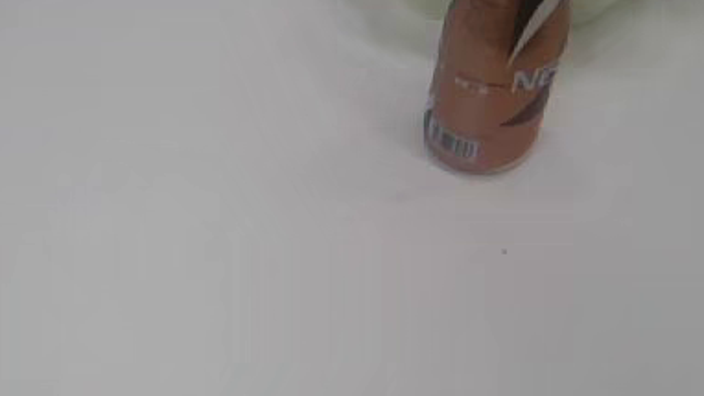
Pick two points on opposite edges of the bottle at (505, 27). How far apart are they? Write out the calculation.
Physical span: about 5.5 cm
Opposite edges: (449, 13), (565, 42)
Apparent span = sqrt((565 - 449)^2 + (42 - 13)^2) = 120 px
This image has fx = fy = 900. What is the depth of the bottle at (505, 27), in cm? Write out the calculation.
Distance = focal length * physical span / apparent span = 900 * 5.5 / 120 = 41.2 cm
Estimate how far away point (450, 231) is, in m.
0.462
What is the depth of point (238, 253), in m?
0.459
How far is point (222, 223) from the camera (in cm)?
47.2
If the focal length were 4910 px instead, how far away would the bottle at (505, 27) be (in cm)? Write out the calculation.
Distance = focal length * physical span / apparent span = 4910 * 5.5 / 120 = 225.0 cm
